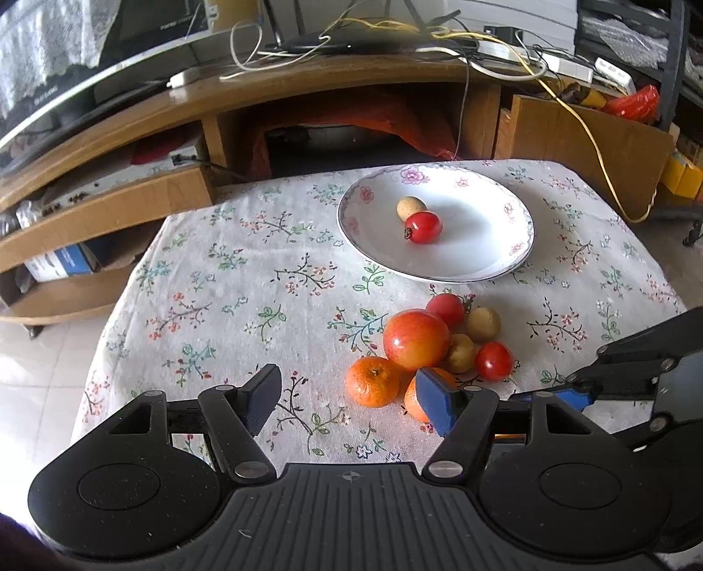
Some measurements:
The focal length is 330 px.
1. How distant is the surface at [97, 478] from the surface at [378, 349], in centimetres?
20.1 centimetres
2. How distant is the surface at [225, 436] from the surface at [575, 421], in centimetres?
9.1 centimetres
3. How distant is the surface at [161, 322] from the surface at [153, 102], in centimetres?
35.1 centimetres
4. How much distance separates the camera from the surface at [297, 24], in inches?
18.5 inches
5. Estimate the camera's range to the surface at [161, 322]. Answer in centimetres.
24.7 centimetres
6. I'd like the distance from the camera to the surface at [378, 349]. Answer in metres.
0.232 metres
